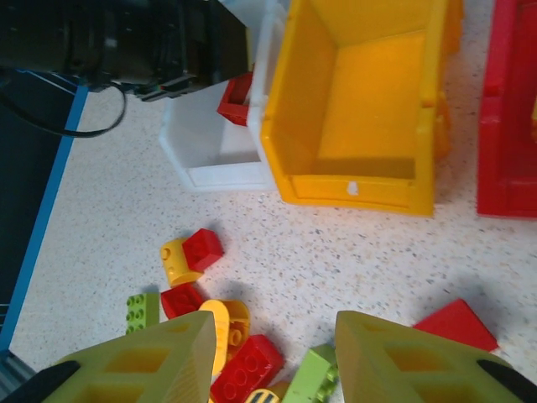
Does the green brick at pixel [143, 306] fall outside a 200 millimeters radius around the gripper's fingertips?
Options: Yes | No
Yes

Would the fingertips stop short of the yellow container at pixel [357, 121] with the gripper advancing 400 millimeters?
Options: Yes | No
No

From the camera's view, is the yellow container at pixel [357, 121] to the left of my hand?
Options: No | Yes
No

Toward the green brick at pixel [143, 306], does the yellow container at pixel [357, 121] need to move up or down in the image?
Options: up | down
down

